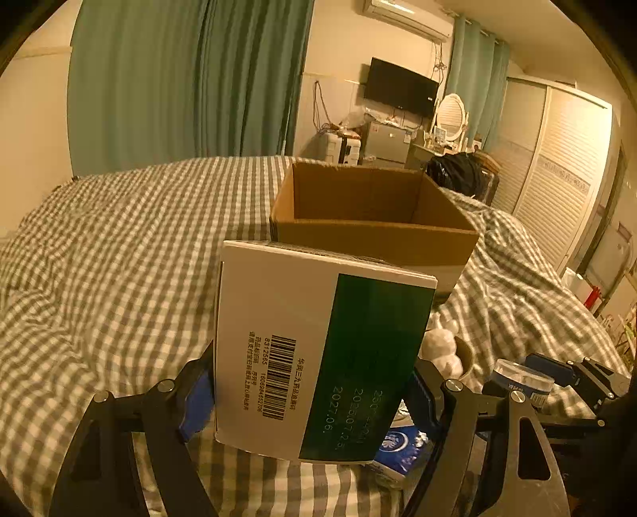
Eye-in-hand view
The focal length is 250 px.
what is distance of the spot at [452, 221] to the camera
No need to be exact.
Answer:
About 27 cm from the camera.
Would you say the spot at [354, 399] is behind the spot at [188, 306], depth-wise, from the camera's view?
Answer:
No
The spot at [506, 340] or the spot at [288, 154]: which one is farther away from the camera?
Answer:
The spot at [288, 154] lies farther out.
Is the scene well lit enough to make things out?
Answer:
Yes, the room is lit well enough to see objects clearly, though the corners of the image are dark.
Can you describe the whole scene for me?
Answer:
This is a bedroom seen through a wide-angle camera, with a gripper holding a white and green carton over a bed covered in checked fabric. An open brown cardboard box and a few smaller items lie on the bed. Behind it are green curtains, a dark screen on the wall, an air conditioner, an oval mirror and white louvred wardrobe doors.
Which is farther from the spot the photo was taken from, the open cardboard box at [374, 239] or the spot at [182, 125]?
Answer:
The spot at [182, 125].
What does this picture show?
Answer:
Black gripper jaws are around a white and green printed box above a bed with a checked cover, with an open cardboard box just behind it.
